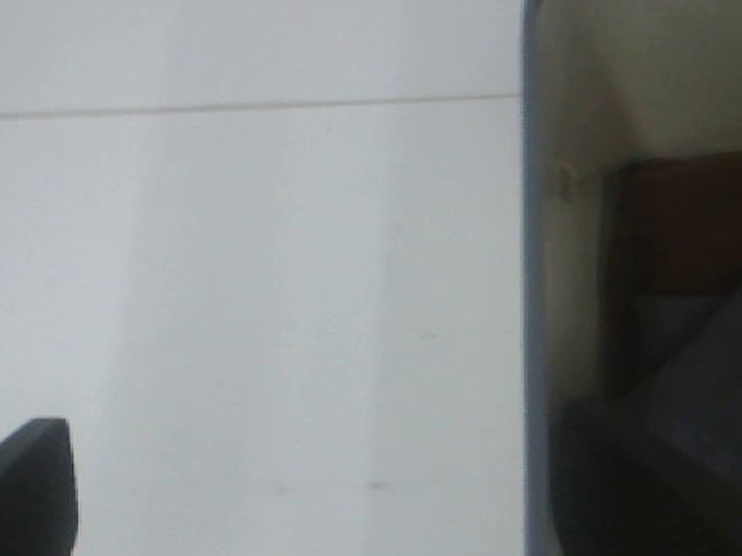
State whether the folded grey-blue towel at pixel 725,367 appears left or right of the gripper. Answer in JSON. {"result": "right"}
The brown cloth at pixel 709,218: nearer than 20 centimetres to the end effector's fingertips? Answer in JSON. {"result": false}
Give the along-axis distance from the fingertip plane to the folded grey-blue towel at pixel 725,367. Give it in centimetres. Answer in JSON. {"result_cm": 21.5}
